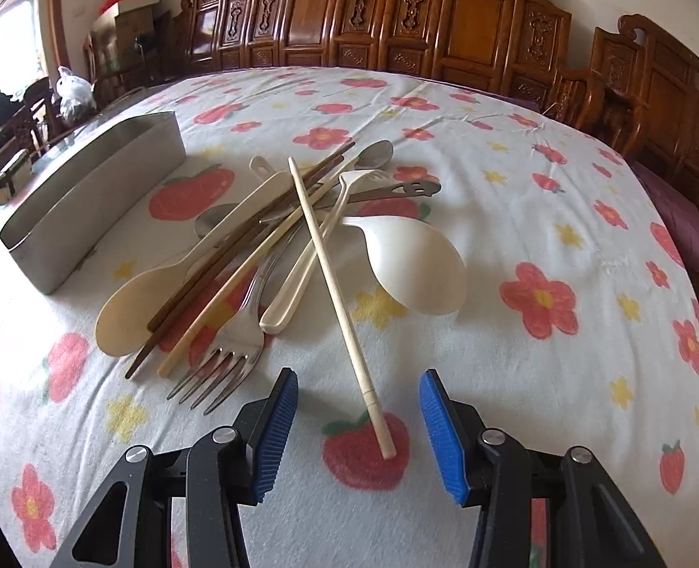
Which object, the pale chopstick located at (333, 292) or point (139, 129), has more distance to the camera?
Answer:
Point (139, 129)
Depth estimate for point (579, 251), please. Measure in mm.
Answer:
185 millimeters
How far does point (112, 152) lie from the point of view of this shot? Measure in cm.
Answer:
26.4 centimeters
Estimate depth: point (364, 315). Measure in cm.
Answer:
14.9 centimeters
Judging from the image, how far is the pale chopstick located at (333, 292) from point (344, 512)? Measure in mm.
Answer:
97 millimeters
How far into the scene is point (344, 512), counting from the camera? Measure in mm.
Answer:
92 millimeters
